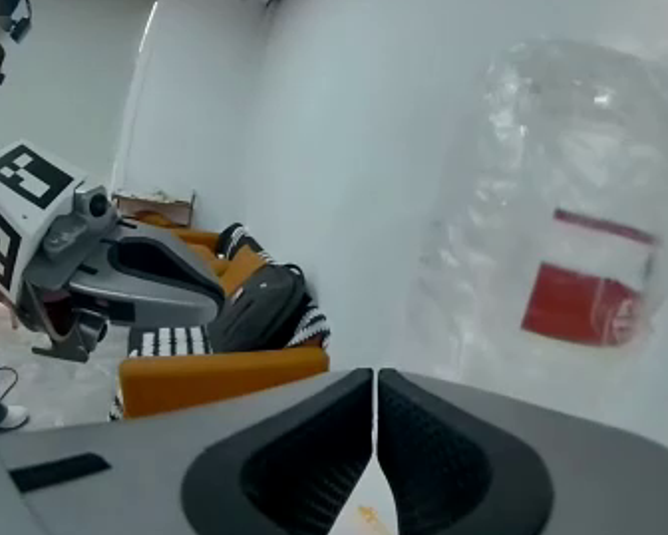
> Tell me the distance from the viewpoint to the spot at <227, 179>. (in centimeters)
approximately 245.0 centimeters
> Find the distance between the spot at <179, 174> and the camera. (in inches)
approximately 90.1 inches
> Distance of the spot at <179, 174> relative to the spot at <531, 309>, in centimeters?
approximately 263.5 centimeters
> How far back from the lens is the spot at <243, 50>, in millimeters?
approximately 2147 millimeters
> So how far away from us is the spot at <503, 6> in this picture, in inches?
approximately 18.6 inches
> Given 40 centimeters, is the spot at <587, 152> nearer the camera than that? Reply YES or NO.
YES
